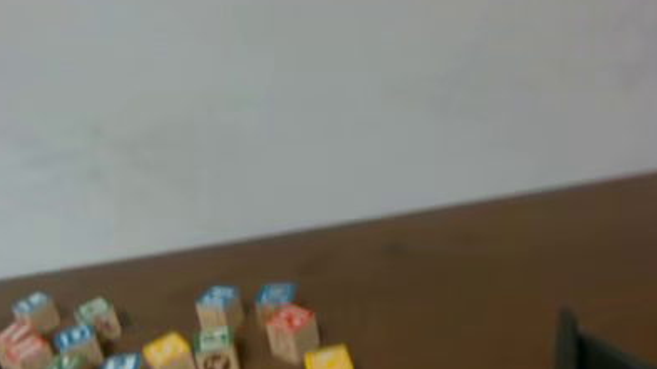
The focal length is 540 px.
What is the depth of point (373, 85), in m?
0.59
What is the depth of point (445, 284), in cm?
49.2
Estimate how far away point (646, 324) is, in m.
0.40
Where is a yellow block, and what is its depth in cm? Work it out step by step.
Position in the image: (328, 363)
Endpoints: (306, 368), (350, 359)
Apparent span = √((350 - 306)² + (368 - 359)²) = 45 px
True span ≈ 3.1 cm
Depth = focal length × true span / apparent span = 540 × 3.1 / 45 = 37.2 cm
